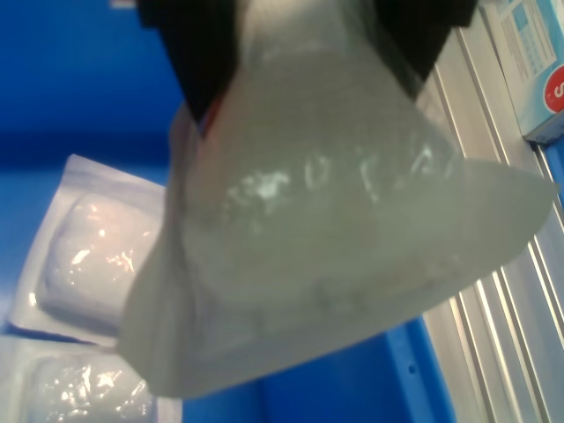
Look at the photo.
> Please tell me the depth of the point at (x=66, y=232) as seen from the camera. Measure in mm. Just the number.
232
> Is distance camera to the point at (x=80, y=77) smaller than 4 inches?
no
